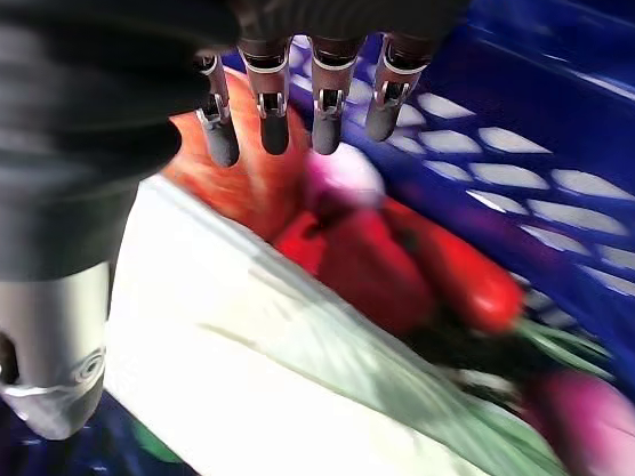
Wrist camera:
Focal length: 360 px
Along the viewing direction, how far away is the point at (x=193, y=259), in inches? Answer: 6.3 inches
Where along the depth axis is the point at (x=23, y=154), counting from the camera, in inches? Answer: 1.7 inches
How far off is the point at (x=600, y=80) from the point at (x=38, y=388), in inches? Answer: 6.7 inches
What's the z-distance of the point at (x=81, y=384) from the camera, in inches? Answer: 3.0 inches
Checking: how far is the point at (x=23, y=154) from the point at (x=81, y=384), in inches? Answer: 2.2 inches
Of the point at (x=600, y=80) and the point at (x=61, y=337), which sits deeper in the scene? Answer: The point at (x=600, y=80)
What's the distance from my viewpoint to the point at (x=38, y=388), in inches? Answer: 2.8 inches
